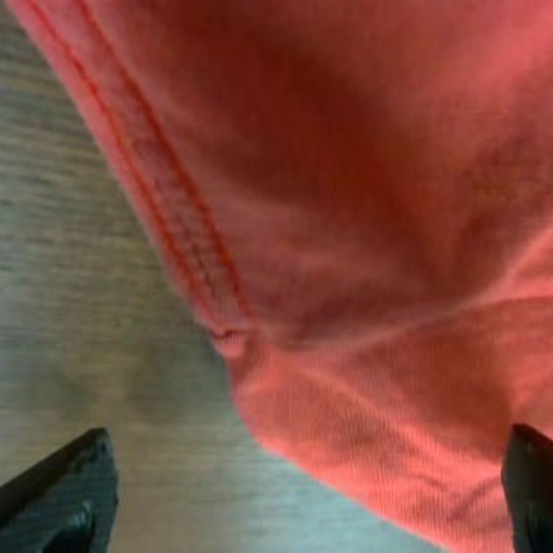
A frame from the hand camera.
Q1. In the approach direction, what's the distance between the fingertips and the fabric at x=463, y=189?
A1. 0.011 m.

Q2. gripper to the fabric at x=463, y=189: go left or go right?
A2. Right.

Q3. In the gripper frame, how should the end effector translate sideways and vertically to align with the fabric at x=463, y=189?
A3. Right 0.026 m and up 0.049 m.

